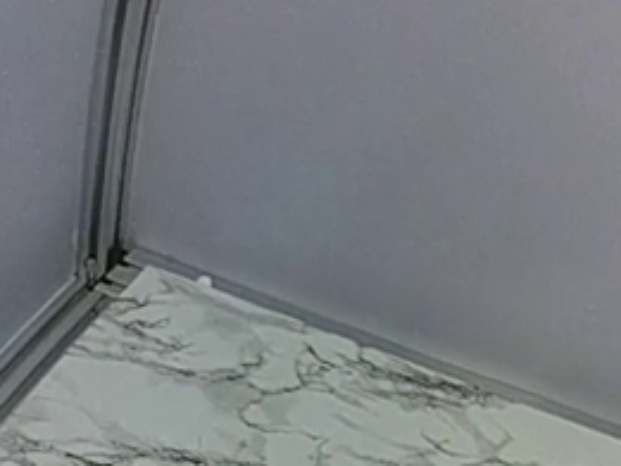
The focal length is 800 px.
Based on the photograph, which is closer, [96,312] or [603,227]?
[603,227]

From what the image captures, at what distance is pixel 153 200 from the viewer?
2.190 feet

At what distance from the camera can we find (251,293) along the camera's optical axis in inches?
26.24

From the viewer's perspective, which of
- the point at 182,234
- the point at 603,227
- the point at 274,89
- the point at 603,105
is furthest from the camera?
the point at 182,234

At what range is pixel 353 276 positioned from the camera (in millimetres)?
636

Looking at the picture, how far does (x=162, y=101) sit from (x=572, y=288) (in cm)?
34.8

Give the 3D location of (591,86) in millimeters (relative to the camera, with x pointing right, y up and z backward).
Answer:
(184, 103, -514)

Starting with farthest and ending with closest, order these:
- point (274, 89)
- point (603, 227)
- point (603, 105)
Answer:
point (274, 89) > point (603, 227) > point (603, 105)

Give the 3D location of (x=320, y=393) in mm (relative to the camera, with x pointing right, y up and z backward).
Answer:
(6, -112, -559)

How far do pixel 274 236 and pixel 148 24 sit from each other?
19.4cm

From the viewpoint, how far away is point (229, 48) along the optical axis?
591 mm

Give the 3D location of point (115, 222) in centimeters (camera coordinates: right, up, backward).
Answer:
(-16.5, 1.2, -67.1)

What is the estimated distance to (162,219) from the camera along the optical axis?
672 mm

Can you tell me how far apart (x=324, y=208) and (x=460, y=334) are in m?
0.147

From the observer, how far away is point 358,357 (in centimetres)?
60.1

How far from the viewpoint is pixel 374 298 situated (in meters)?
0.637

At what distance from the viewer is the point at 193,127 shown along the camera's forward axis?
627mm

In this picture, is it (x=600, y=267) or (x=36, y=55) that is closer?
(x=36, y=55)

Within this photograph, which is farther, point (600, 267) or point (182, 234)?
point (182, 234)

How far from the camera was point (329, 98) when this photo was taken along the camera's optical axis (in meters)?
0.581

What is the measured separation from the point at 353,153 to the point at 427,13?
11.9 centimetres

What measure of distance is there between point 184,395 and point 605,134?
336 millimetres
